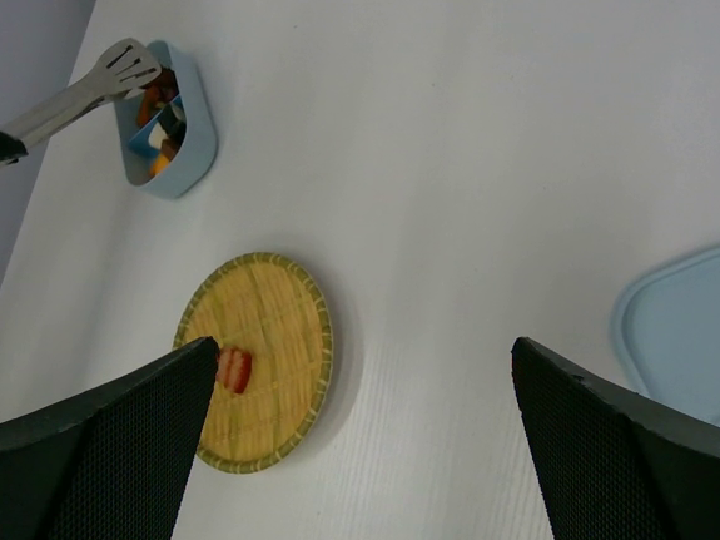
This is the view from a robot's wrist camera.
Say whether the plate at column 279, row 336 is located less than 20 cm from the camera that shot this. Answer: No.
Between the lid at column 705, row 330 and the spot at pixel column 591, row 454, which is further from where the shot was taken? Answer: The lid at column 705, row 330 is farther.
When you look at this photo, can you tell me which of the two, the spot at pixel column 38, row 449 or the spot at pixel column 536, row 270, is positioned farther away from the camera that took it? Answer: The spot at pixel column 536, row 270.
